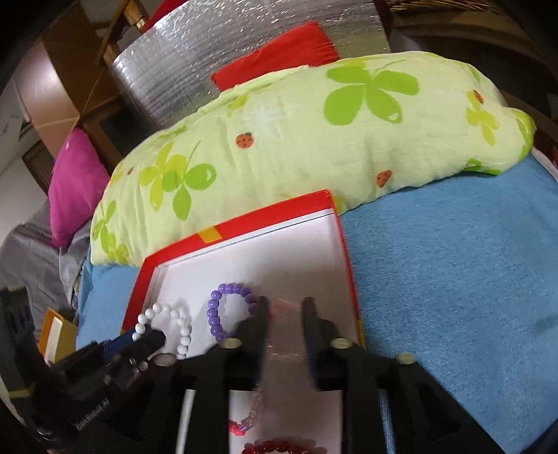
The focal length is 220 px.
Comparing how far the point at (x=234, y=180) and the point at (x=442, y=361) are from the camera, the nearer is the point at (x=442, y=361).
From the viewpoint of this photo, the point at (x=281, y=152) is 19 cm away.
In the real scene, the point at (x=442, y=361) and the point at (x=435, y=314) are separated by 4 cm, point to point.
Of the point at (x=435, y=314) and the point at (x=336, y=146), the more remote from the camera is the point at (x=336, y=146).
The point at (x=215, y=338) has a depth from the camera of 16 cm.
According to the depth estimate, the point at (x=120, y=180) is 30 cm from the camera.
